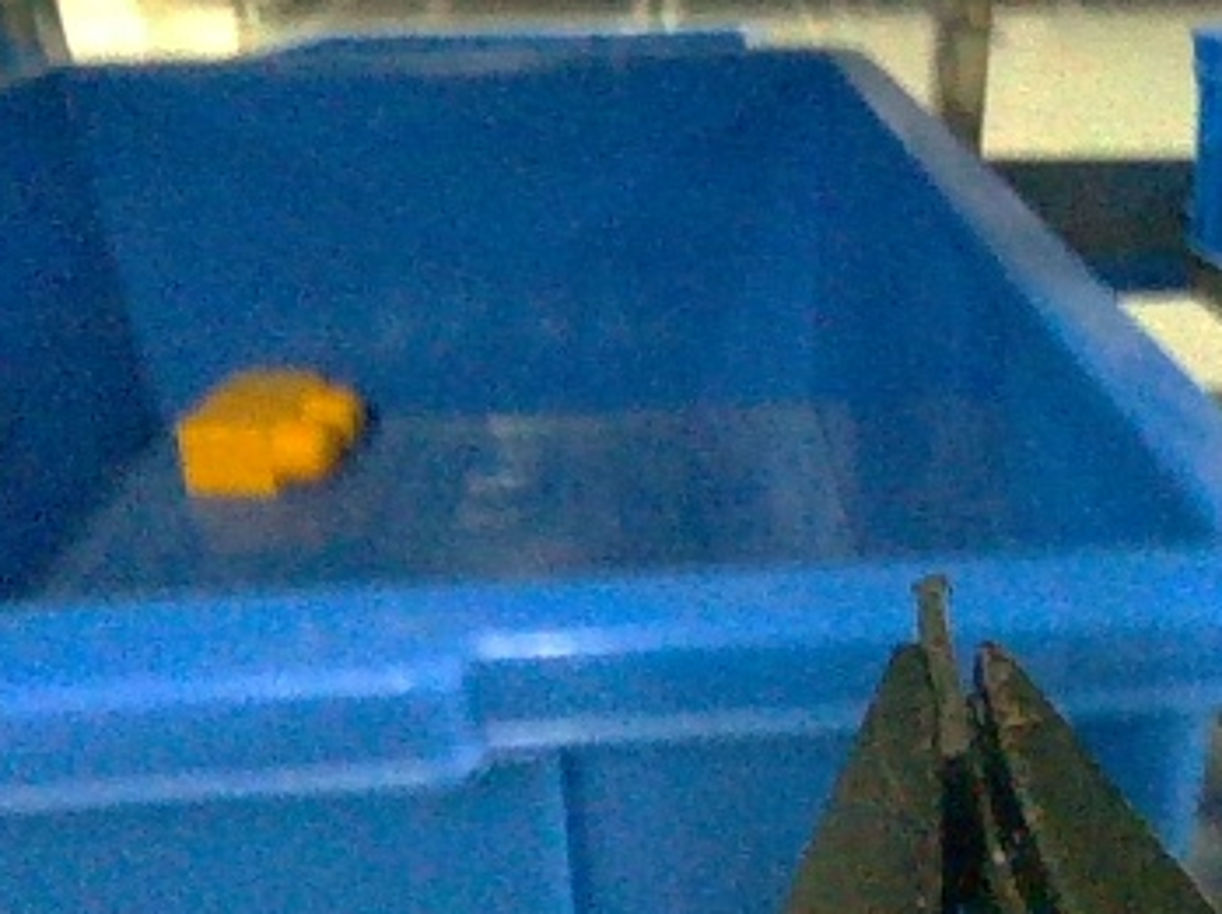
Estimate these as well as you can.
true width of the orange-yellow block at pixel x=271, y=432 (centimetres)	7.6
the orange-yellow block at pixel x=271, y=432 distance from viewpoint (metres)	0.577
